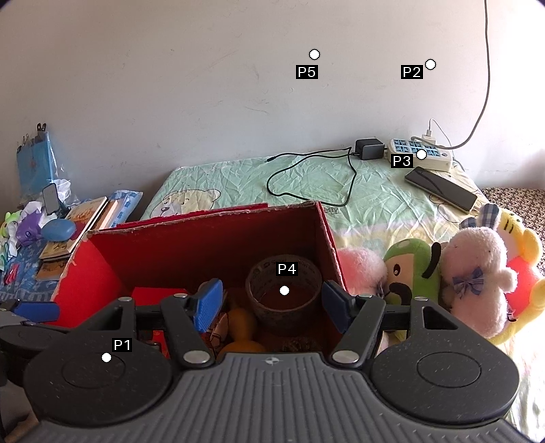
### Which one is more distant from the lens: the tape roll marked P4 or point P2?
Point P2

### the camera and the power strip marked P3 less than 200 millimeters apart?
No

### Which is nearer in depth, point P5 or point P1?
Point P1

